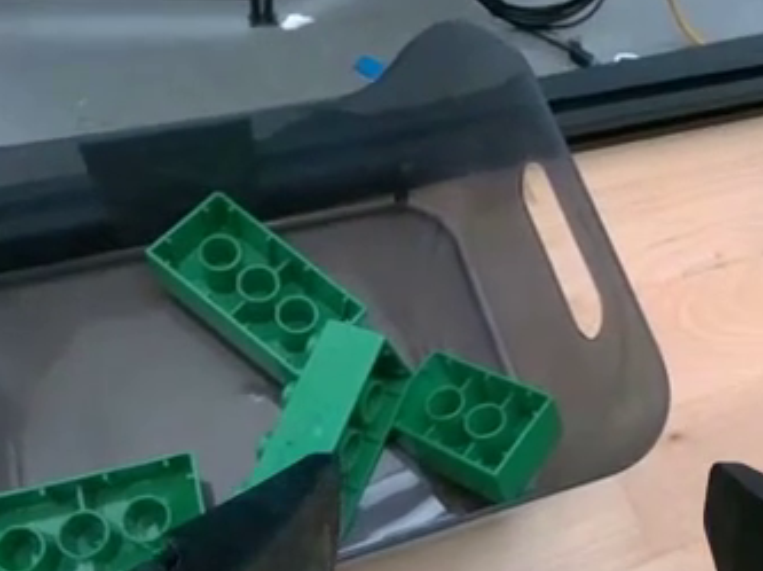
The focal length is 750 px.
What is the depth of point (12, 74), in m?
1.204
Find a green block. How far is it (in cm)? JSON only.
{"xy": [230, 267], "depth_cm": 23.3}
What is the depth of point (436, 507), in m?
0.244
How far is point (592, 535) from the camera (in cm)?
25.1
